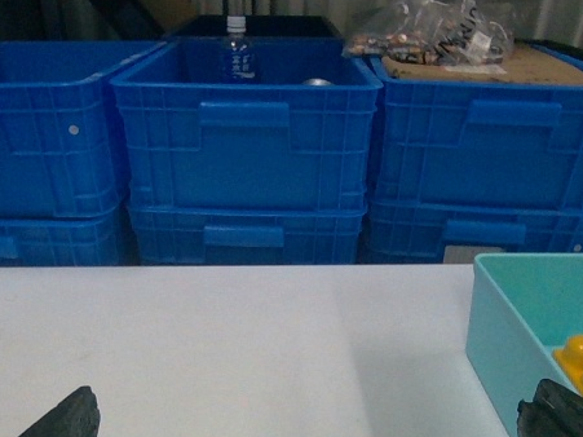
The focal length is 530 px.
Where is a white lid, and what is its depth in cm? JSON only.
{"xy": [237, 23], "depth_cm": 85.7}
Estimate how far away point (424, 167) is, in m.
0.677
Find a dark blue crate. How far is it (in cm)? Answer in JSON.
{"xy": [463, 142], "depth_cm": 65.5}
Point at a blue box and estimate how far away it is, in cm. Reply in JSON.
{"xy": [272, 145], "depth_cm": 62.9}
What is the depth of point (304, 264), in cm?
71.2
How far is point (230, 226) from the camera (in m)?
0.679
